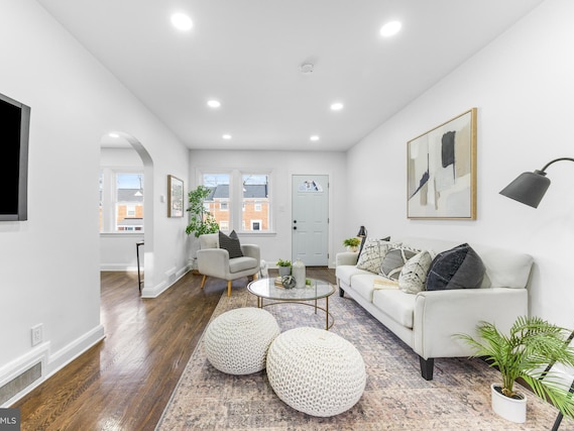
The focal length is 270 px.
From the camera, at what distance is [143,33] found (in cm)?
200

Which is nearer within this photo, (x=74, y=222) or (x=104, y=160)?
(x=74, y=222)

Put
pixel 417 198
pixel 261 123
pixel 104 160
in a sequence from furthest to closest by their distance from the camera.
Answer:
pixel 104 160 > pixel 261 123 > pixel 417 198

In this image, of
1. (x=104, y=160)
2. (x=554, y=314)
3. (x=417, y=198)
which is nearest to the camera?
(x=554, y=314)

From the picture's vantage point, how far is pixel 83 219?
2.15 m

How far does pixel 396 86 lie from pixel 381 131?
48.6 inches

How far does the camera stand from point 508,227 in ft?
6.99

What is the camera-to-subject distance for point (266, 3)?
1767 mm

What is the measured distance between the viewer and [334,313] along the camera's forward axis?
3.10 m

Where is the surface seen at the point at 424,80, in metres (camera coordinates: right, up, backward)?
(1.40, 1.38, -2.83)

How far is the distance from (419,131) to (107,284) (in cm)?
499

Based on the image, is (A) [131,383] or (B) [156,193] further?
(B) [156,193]

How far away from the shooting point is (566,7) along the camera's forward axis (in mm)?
1747

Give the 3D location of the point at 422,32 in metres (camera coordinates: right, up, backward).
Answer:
(1.02, 1.38, -2.09)

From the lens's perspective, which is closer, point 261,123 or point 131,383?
point 131,383

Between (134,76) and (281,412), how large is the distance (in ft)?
10.2

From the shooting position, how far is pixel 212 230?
16.1 feet

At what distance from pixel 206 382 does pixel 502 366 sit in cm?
179

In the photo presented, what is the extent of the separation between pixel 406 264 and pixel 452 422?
1256 mm

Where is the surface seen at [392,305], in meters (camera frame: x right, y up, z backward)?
(0.83, -0.71, -2.17)

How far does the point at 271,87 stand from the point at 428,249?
2.35 m

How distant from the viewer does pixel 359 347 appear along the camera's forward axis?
2.31 m

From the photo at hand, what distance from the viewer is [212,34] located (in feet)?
6.70
